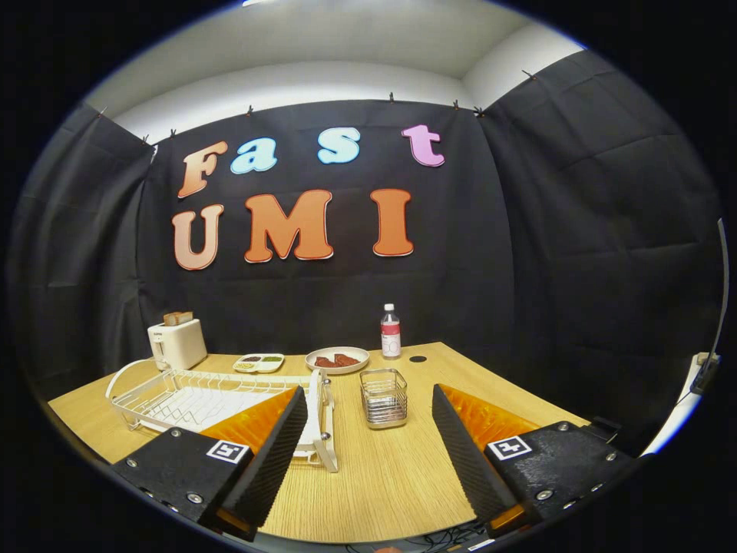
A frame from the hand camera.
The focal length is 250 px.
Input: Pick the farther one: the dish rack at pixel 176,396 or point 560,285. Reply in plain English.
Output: In terms of distance to the camera, between the dish rack at pixel 176,396 and point 560,285 the larger belongs to point 560,285.
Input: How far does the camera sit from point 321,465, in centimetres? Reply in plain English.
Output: In this image, the depth of point 321,465 is roughly 23.2 centimetres.
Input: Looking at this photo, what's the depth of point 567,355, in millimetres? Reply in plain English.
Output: Measured from the camera, point 567,355 is 635 millimetres away.
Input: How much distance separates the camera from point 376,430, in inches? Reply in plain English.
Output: The camera is separated from point 376,430 by 13.0 inches.
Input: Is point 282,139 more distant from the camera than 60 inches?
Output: No.
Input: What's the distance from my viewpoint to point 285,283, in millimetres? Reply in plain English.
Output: Measured from the camera, point 285,283 is 895 millimetres away.
